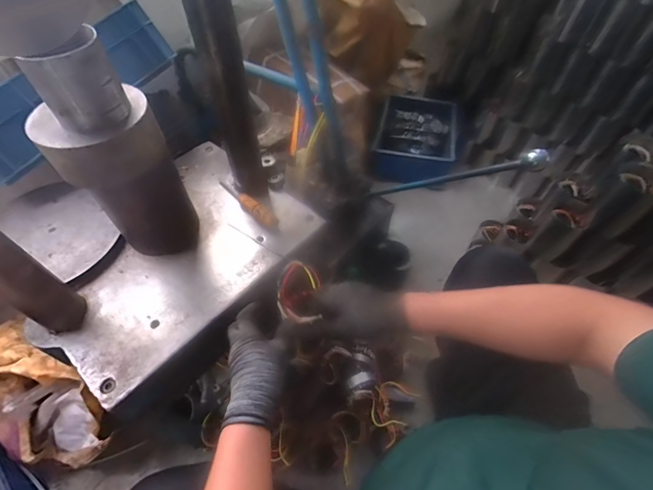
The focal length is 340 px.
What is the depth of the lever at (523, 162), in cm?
59.7
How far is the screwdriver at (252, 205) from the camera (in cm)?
68.8
